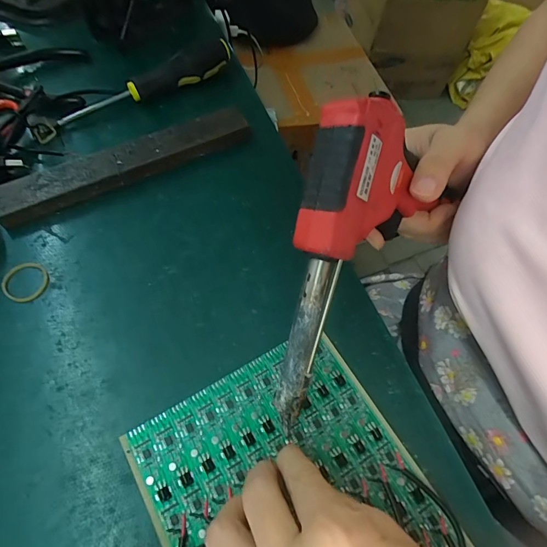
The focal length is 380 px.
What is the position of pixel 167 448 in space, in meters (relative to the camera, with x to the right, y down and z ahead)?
(-0.062, 0.102, 0.225)

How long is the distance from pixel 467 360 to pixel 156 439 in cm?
22.2

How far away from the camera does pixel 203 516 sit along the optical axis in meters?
0.21

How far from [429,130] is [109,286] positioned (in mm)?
244

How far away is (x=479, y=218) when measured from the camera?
0.22 meters

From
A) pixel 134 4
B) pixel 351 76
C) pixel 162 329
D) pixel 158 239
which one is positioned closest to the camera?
pixel 162 329

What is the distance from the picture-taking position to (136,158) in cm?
31.3

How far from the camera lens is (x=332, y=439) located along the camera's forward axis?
0.23 meters

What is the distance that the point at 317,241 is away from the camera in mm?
194

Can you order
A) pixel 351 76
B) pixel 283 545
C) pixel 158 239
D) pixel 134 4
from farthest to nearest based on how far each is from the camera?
pixel 351 76, pixel 134 4, pixel 158 239, pixel 283 545

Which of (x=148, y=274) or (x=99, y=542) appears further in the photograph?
(x=148, y=274)

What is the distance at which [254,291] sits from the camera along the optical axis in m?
0.28

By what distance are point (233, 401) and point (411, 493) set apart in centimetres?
11.6

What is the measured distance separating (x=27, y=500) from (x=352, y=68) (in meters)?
0.93

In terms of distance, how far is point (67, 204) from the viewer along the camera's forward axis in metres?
0.30

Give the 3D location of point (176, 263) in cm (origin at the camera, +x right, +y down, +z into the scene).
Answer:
(-7.2, -0.7, 28.7)

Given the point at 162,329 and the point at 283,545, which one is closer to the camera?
the point at 283,545

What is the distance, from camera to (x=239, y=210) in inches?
12.31

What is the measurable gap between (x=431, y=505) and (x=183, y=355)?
172 millimetres

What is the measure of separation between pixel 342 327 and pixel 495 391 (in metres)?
0.11

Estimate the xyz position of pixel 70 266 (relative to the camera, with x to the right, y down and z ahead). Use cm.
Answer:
(-14.8, -0.5, 28.1)

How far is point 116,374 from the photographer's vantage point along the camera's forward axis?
9.66 inches

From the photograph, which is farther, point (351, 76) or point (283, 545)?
point (351, 76)
